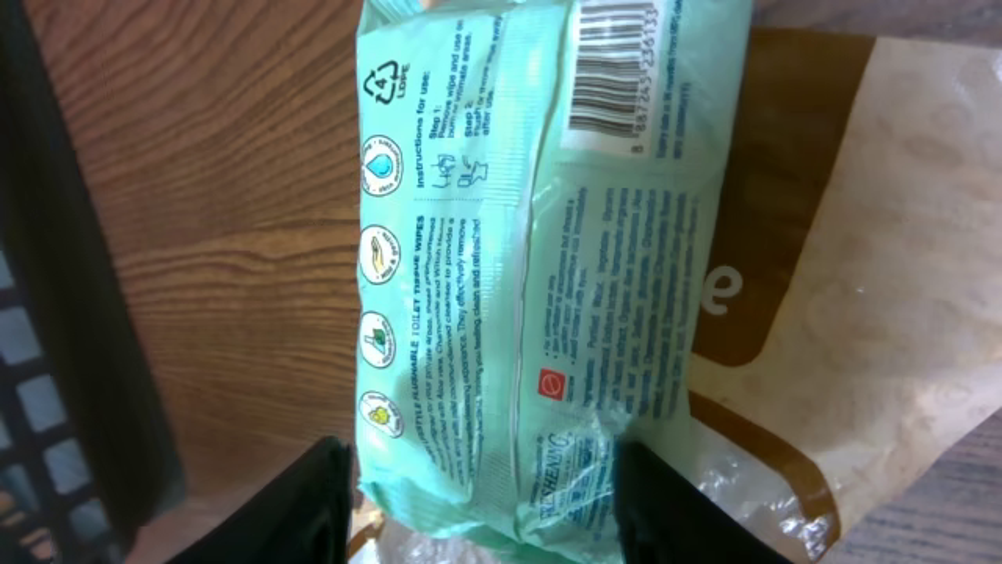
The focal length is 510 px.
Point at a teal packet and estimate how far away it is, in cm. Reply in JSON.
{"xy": [548, 104], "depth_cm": 8.3}
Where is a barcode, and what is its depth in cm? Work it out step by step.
Location: (617, 28)
Edges: (575, 71), (653, 78)
Size in the image = sqrt((653 - 575)^2 + (78 - 71)^2) = 78 px
Real size ≈ 1.2 cm
Distance = focal length * real size / size in the image = 510 * 1.2 / 78 = 7.8 cm
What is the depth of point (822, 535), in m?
0.100
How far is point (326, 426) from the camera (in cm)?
22.5
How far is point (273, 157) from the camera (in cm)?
19.4
